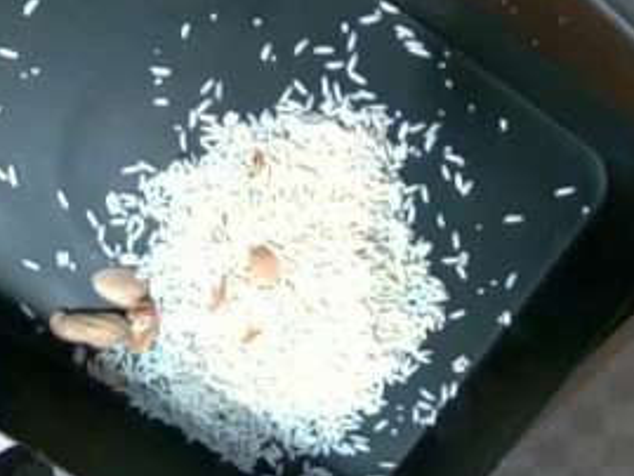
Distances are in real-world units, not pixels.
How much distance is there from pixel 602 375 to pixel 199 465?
5.85 inches

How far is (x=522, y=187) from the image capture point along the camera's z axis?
25.7 cm

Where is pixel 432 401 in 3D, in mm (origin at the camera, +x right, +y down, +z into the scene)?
(42, 59, 277)

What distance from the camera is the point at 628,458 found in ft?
0.917

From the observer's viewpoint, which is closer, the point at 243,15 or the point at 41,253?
the point at 243,15

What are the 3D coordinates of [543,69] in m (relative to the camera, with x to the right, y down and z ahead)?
(0.068, -0.051, 0.225)

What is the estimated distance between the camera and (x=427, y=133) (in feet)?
0.834

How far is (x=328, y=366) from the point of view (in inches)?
10.72

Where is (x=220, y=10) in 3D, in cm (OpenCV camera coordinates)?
(-3.1, -7.4, 24.8)

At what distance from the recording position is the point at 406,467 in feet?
0.926

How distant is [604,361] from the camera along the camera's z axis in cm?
27.1

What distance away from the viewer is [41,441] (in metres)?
0.246

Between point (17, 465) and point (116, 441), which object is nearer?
point (17, 465)

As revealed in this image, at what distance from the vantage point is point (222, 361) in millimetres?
273

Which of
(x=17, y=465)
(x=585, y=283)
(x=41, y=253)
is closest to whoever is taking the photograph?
(x=17, y=465)

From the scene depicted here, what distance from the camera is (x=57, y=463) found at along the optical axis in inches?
9.62

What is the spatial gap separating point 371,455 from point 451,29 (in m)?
0.154

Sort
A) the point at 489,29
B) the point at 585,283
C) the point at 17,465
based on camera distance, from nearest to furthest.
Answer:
the point at 17,465 → the point at 489,29 → the point at 585,283

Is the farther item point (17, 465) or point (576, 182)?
point (576, 182)

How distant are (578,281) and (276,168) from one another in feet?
0.353

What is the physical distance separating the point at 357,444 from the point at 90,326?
104 mm

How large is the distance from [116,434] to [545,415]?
5.99 inches

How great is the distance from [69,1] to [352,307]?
0.452ft
